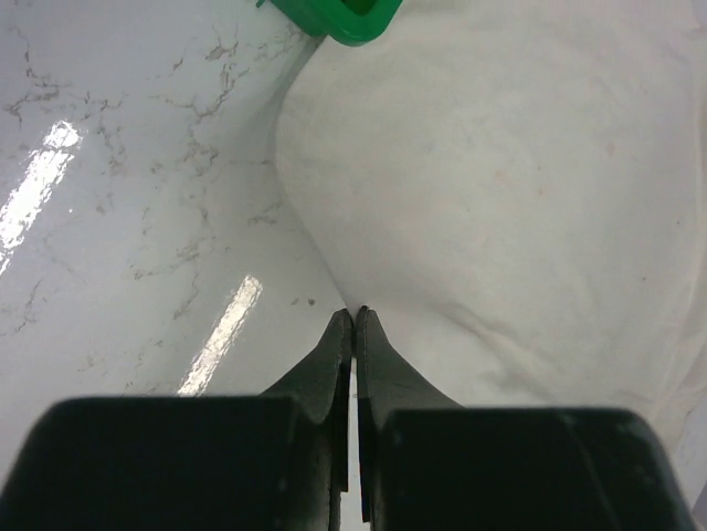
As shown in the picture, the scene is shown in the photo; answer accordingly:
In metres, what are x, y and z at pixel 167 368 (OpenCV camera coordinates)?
(-0.113, 0.060, 0.254)

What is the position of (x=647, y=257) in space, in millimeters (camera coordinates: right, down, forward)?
(310, -11, 461)

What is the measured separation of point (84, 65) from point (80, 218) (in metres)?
0.07

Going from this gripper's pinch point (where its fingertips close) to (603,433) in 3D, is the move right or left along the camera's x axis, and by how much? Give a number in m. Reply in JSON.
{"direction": "right", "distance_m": 0.020}

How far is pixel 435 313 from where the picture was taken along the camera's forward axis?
34.0 cm

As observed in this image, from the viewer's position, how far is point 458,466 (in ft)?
0.10

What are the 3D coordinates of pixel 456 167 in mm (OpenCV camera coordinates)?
(72, -74, 319)

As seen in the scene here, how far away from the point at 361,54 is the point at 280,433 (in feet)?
0.90

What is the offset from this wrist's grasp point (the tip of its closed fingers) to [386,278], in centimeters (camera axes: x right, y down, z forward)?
(2.1, -1.1, 16.3)

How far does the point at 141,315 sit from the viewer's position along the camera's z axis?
0.24 metres

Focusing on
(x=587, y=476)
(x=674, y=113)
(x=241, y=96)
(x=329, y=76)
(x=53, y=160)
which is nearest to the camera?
(x=587, y=476)

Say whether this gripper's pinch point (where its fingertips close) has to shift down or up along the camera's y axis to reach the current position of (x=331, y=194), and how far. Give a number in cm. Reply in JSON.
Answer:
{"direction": "up", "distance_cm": 6.6}

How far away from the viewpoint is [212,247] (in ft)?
0.82

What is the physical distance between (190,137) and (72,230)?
77 millimetres

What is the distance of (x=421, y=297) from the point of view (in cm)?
33.0

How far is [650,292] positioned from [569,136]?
0.752 ft

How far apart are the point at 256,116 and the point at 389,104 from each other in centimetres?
8.9

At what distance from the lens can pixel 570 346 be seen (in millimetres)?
428

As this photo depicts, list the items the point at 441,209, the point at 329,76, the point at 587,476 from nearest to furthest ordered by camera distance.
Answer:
the point at 587,476 → the point at 329,76 → the point at 441,209

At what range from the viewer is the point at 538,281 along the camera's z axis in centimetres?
38.6

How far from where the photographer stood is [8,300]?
21.1cm

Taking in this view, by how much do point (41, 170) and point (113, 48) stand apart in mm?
69

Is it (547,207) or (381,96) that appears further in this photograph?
(547,207)

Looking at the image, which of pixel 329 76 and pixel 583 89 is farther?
pixel 583 89

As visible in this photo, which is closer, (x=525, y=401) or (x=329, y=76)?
(x=329, y=76)

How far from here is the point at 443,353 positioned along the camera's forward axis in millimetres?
351

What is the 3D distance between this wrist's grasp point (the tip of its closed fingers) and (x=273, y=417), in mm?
115
